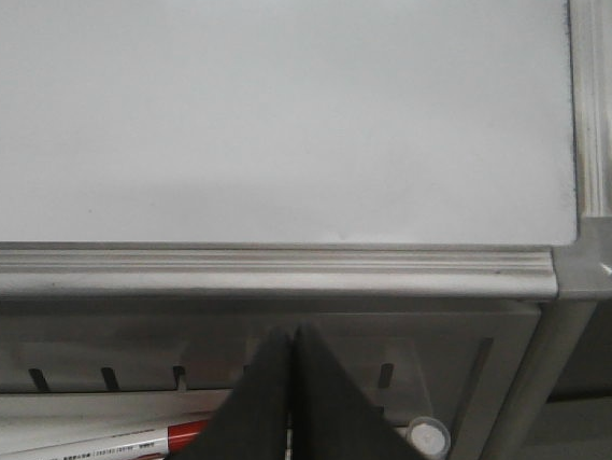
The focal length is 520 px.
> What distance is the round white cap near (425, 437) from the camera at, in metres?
Roughly 0.215 metres from the viewpoint.
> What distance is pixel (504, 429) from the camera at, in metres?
Roughly 0.318 metres from the viewpoint.
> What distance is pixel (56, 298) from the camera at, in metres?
Roughly 0.198 metres from the viewpoint.
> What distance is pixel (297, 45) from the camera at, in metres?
Roughly 0.206 metres from the viewpoint.
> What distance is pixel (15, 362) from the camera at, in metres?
Roughly 0.289 metres from the viewpoint.
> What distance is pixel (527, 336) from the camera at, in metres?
Roughly 0.252 metres from the viewpoint.
